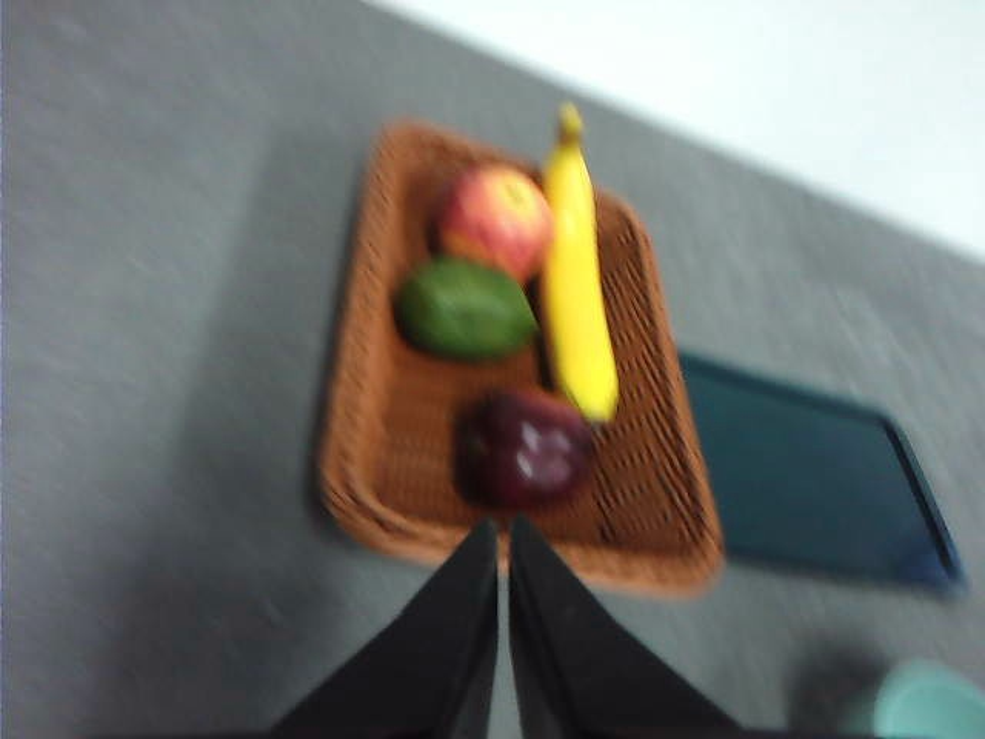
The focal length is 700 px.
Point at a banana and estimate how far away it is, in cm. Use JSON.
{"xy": [579, 345], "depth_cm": 40.3}
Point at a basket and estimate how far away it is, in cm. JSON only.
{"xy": [641, 531], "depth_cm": 36.6}
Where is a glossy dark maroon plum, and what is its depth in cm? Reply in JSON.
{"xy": [525, 439], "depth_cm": 32.5}
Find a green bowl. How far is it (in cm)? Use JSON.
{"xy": [925, 701], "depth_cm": 37.7}
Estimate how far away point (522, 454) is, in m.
0.323
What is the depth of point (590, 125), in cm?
67.8
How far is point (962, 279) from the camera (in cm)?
86.9
